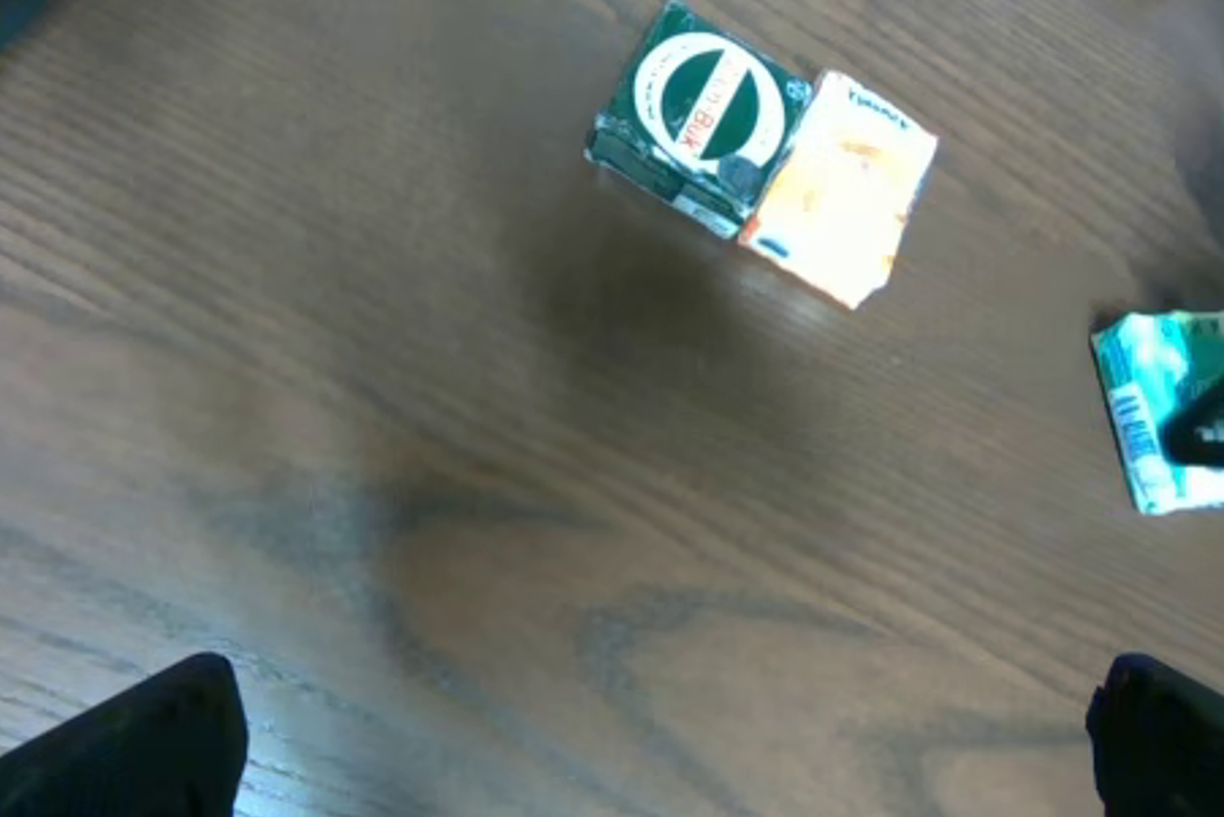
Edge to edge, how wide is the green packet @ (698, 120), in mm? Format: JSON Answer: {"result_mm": 62}
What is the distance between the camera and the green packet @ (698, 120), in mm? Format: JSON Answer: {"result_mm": 306}
